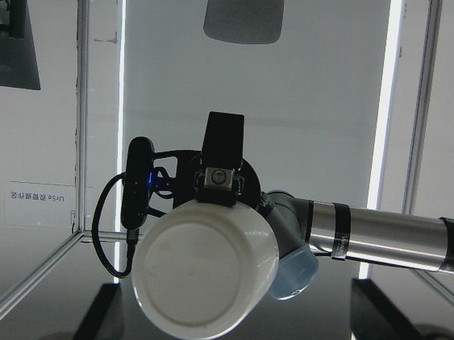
In the photo, the pale cream IKEA cup is found to the left of the gripper.
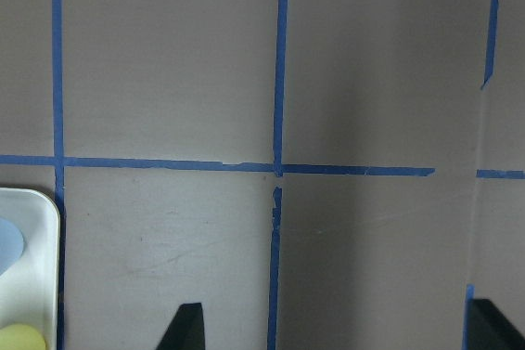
In the photo, the cup at (21, 342) is found to the left of the gripper.
